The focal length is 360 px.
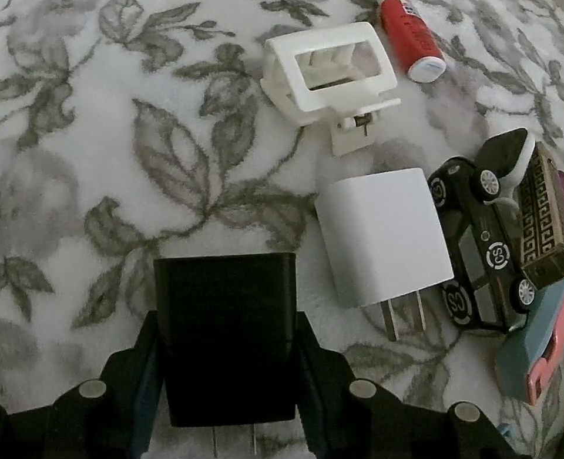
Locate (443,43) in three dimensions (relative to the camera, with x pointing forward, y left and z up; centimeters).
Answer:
(18.9, -10.6, 11.4)

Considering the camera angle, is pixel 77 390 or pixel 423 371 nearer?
pixel 77 390

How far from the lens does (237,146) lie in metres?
0.145

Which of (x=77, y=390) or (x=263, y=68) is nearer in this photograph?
(x=77, y=390)

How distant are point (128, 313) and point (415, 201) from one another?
0.362 ft

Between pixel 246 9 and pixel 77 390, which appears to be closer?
pixel 77 390

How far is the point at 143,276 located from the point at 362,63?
5.38 inches

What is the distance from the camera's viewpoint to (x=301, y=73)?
13.1cm

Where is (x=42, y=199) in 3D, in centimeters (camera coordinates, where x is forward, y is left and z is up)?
(12.5, 9.8, 1.3)

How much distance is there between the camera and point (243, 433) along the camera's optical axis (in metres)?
0.115

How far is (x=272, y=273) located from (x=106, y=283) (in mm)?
66

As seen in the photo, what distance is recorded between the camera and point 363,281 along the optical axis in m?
0.114

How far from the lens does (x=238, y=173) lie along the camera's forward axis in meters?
0.142

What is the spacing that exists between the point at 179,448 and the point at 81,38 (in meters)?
0.198

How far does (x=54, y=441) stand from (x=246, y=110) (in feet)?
0.457

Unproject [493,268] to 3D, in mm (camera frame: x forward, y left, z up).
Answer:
(118, -80, -14)

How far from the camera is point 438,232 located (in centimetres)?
12.2

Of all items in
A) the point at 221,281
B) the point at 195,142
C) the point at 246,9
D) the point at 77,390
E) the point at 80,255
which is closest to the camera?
the point at 77,390

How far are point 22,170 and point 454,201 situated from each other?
179mm

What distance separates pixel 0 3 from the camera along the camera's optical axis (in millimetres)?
152

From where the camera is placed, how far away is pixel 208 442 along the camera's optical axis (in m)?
0.112

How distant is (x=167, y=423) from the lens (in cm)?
11.1

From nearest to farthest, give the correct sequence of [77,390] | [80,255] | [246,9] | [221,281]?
1. [77,390]
2. [221,281]
3. [80,255]
4. [246,9]
